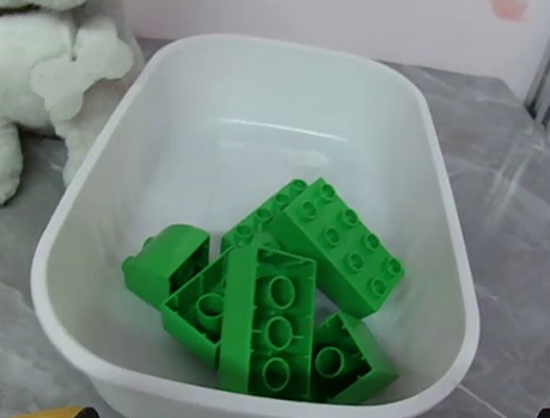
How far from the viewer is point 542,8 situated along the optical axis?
1.413 ft

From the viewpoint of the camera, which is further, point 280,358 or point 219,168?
point 219,168

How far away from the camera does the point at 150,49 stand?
1.389 feet

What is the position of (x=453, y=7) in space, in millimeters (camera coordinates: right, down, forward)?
(170, -194, 436)

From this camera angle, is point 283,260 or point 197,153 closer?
point 283,260

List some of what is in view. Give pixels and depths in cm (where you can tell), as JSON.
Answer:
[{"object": "white container", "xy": [98, 186], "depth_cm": 21.0}, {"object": "grey-white plush husky", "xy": [32, 7]}]

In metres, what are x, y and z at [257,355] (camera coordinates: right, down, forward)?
(-0.007, 0.056, 0.189)

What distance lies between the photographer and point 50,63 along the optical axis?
0.727 ft

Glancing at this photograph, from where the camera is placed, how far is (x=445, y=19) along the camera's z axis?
44.5 centimetres

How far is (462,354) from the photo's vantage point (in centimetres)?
15.7

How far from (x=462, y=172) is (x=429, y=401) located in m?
0.242

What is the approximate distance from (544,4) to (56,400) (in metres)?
0.524

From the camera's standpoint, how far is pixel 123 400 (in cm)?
16.3

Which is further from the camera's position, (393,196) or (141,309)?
(393,196)

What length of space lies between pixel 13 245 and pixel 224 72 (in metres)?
0.172

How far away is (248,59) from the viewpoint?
1.051 feet

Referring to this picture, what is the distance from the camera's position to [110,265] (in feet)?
0.757

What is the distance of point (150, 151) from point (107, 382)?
167 millimetres
